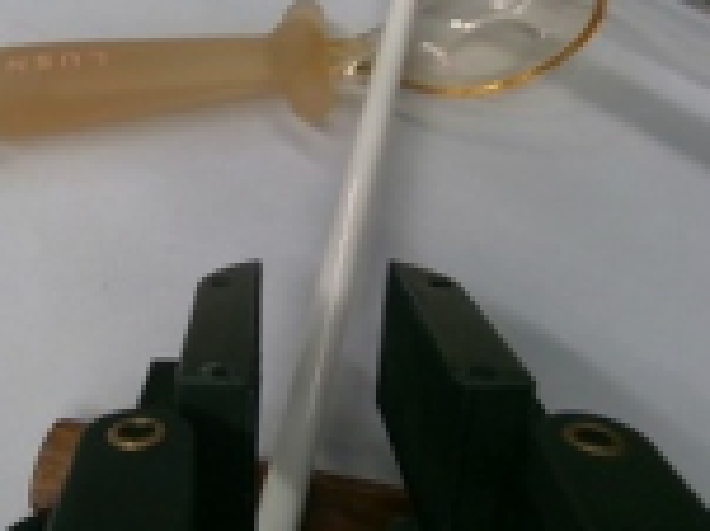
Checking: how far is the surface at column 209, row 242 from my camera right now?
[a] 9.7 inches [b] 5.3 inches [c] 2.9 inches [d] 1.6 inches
b
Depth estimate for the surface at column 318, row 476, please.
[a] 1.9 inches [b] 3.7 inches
b
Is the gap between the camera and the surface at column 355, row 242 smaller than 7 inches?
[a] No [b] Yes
b
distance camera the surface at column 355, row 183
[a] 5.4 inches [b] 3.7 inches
a
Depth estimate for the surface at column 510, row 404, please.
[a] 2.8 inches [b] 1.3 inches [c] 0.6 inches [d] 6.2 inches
a
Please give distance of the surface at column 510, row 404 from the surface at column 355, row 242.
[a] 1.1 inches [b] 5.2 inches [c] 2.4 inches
c
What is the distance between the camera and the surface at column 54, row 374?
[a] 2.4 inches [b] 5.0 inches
b
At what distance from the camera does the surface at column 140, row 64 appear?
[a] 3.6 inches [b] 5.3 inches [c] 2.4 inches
b
